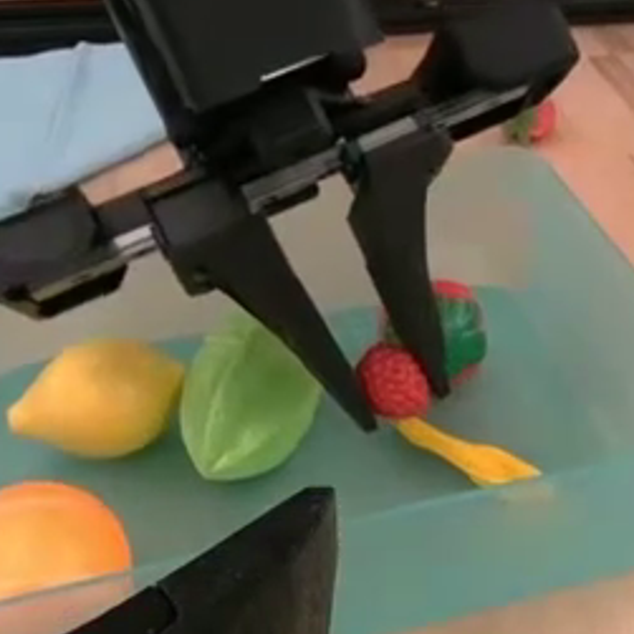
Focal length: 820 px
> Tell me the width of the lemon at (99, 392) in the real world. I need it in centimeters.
4.7 centimeters
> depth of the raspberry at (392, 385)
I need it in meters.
0.250 meters
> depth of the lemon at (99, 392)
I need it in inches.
11.1 inches
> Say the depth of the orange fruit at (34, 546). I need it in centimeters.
21.4 centimeters
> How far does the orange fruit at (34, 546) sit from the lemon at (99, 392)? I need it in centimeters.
8.0 centimeters
